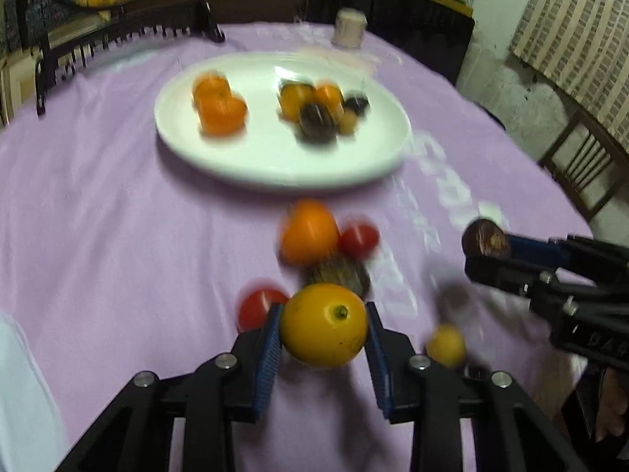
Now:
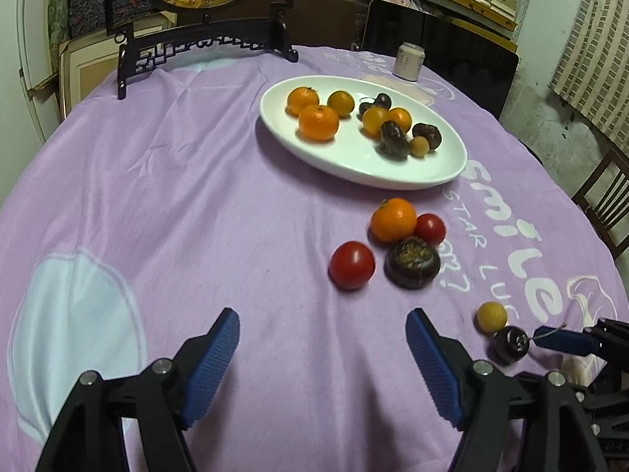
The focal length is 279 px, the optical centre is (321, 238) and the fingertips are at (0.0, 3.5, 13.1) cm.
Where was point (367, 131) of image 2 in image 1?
[285, 117]
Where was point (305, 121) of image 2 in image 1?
[207, 117]
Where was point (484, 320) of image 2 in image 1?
[435, 352]
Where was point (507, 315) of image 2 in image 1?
[464, 344]
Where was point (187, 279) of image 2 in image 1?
[81, 335]
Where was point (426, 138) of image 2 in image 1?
[358, 116]
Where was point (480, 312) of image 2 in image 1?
[430, 344]
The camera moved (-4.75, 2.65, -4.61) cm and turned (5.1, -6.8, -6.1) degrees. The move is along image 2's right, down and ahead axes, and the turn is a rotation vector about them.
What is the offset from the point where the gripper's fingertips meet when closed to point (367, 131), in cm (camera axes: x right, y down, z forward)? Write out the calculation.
In image 1: (285, 117)
Lens distortion: too large to triangulate
Estimated depth ≈ 33.2 cm
Right of the camera ≈ 5.8 cm
Down from the camera ≈ -13.5 cm
From the fingertips = (right, down, depth) - fingertips = (5.8, -13.5, 33.2) - (0.0, 3.5, 13.1) = (5.8, -17.0, 20.1) cm
Is that point where the fingertips would close? no
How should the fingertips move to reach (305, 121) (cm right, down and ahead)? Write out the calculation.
In image 1: (207, 117)
Lens distortion: too large to triangulate
Estimated depth ≈ 27.7 cm
Right of the camera ≈ -1.7 cm
Down from the camera ≈ -12.4 cm
From the fingertips = (right, down, depth) - fingertips = (-1.7, -12.4, 27.7) - (0.0, 3.5, 13.1) = (-1.7, -15.9, 14.6) cm
Is that point where the fingertips would close? no
